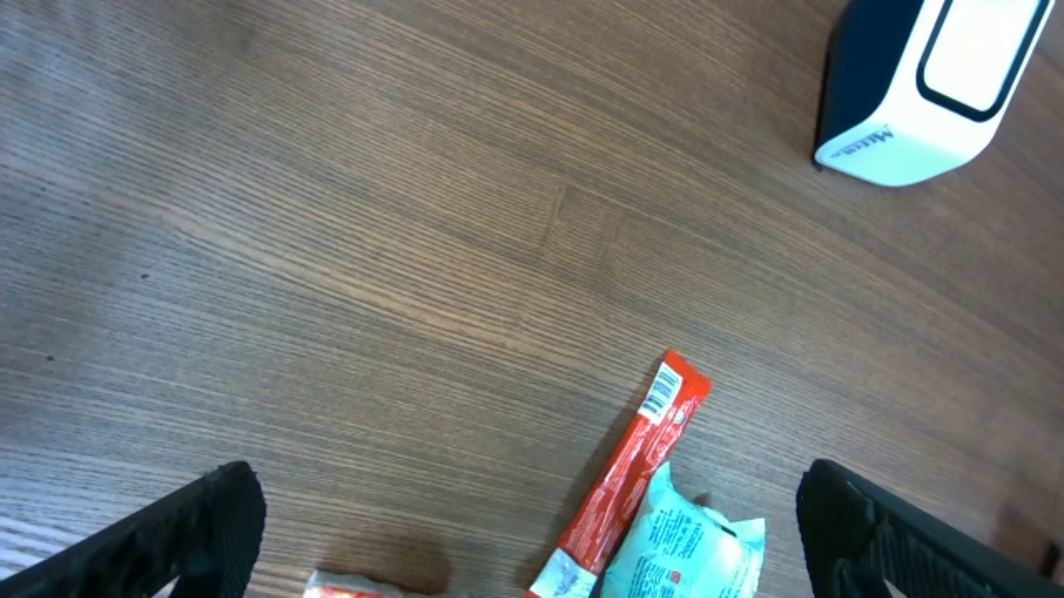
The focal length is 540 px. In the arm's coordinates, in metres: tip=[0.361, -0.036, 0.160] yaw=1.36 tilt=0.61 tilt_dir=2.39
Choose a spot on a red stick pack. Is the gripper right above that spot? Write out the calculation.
Red stick pack: at (677, 392)
Where the gripper would land: (407, 389)
Offset right in the image ≈ 0.151 m
Offset up in the image ≈ -0.006 m
Image right, in the arm's axes = (cos(yaw), sin(yaw)) = (cos(1.36), sin(1.36)) = (0.209, 0.978)
Image up, in the arm's axes = (-sin(yaw), cos(yaw)) = (-0.978, 0.209)
Move = offset right · image right + offset up · image up = 0.151 · (0.209, 0.978) + (-0.006) · (-0.978, 0.209) = (0.037, 0.146) m
Goal = tip + move = (0.361, -0.036) + (0.037, 0.146) = (0.398, 0.110) m
Length of the move = √(0.037² + 0.146²) = 0.151 m
Lined up (within 0.02 m)? 0.151 ≥ 0.02, so no
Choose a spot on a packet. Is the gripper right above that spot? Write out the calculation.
Packet: at (689, 555)
Where the gripper would land: (407, 389)
Offset right in the image ≈ 0.136 m
Offset up in the image ≈ -0.083 m
Image right, in the arm's axes = (cos(yaw), sin(yaw)) = (cos(1.36), sin(1.36)) = (0.209, 0.978)
Image up, in the arm's axes = (-sin(yaw), cos(yaw)) = (-0.978, 0.209)
Move = offset right · image right + offset up · image up = 0.136 · (0.209, 0.978) + (-0.083) · (-0.978, 0.209) = (0.110, 0.116) m
Goal = tip + move = (0.361, -0.036) + (0.110, 0.116) = (0.471, 0.080) m
Length of the move = √(0.110² + 0.116²) = 0.160 m
Lined up (within 0.02 m)? 0.160 ≥ 0.02, so no
